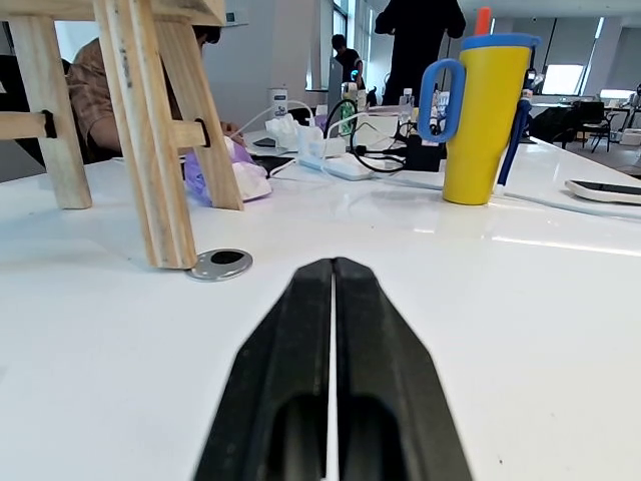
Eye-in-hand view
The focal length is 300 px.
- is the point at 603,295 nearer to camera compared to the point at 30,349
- no
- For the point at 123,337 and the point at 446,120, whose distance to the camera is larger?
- the point at 446,120
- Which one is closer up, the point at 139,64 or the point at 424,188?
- the point at 139,64
